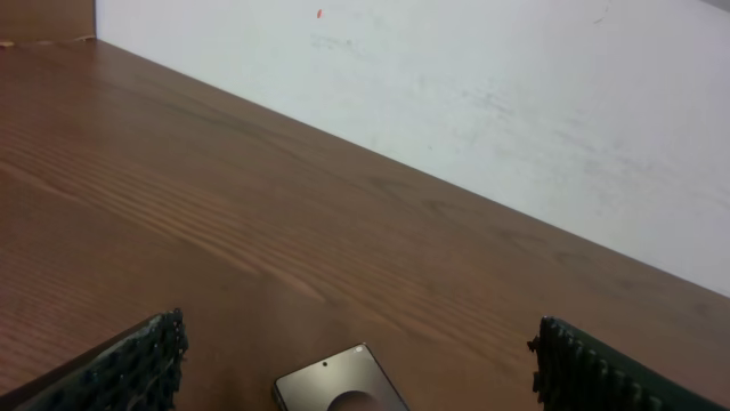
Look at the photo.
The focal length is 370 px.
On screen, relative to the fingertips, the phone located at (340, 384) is lower.
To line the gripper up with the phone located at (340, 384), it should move 1.8 centimeters to the left and 14.8 centimeters down.
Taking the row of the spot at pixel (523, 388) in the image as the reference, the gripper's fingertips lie above it.
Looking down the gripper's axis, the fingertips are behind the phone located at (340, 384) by 10.2 centimeters.
